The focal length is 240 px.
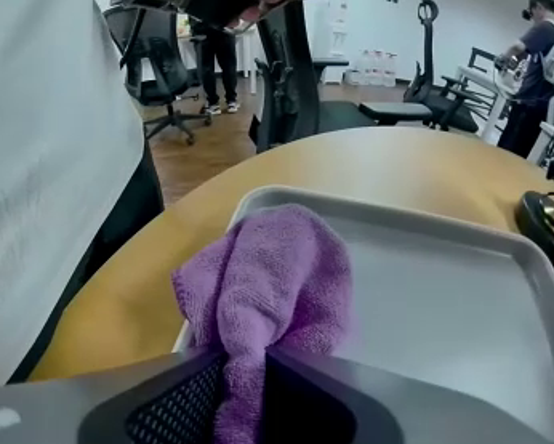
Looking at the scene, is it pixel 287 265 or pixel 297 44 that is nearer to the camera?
pixel 287 265

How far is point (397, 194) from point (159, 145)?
200.2 centimetres

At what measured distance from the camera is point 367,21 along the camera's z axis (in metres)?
2.740

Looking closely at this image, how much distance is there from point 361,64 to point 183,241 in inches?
154.40

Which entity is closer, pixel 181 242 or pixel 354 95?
pixel 181 242

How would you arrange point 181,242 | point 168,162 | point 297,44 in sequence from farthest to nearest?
1. point 168,162
2. point 297,44
3. point 181,242

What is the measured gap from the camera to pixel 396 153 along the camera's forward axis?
0.995 feet

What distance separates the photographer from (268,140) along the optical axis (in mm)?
842

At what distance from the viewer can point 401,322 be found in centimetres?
13.1

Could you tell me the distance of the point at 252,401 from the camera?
8.3cm

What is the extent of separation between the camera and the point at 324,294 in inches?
4.47

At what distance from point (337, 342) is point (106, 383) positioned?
99mm

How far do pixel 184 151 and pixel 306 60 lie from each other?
140.0cm

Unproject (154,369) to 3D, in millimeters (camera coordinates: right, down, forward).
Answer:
(-42, 53, 71)

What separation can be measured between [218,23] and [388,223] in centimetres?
21.2

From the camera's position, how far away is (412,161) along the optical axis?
0.962 feet

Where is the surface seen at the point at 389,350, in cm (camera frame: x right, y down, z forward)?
(6.4, 7.0, 12.0)

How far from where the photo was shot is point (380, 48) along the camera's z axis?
2972 millimetres

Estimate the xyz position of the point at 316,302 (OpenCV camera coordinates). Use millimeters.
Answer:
(19, 38, 112)

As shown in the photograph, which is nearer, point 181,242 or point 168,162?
point 181,242

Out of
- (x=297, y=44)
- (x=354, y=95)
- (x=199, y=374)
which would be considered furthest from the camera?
(x=354, y=95)

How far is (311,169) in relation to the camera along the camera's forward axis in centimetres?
25.9

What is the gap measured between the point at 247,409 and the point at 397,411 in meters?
0.059
